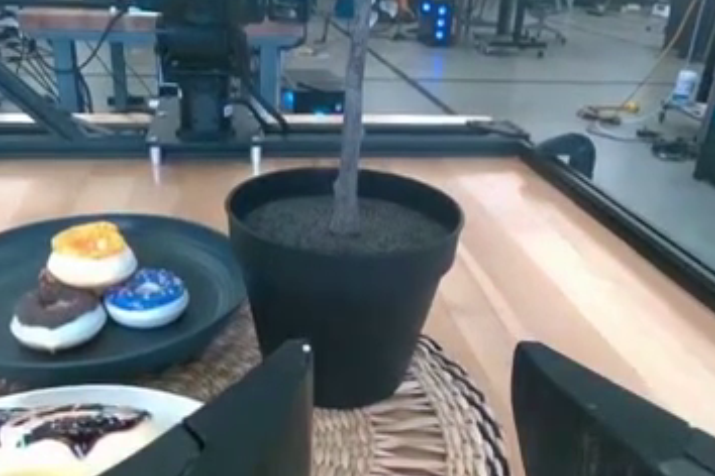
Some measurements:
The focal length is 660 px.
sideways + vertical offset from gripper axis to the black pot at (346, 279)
left by 1.0 cm; down by 5.0 cm

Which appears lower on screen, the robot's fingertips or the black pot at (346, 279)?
the robot's fingertips

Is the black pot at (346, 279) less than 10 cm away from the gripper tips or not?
no

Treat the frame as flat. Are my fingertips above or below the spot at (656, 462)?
above

